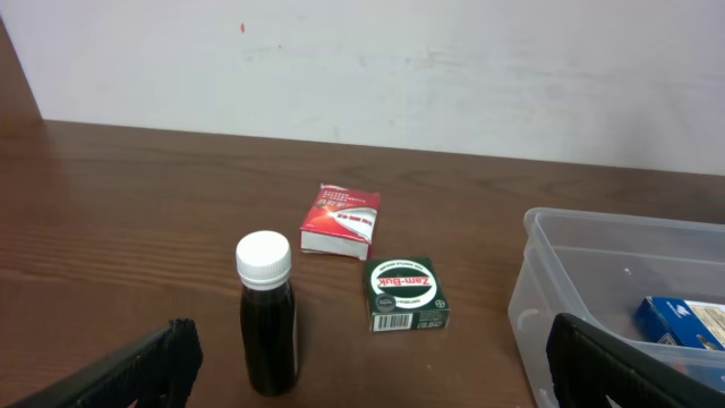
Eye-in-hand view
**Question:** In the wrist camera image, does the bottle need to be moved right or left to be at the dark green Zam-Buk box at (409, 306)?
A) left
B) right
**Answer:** B

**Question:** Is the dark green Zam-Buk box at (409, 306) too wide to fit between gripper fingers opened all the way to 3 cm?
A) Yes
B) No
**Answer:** A

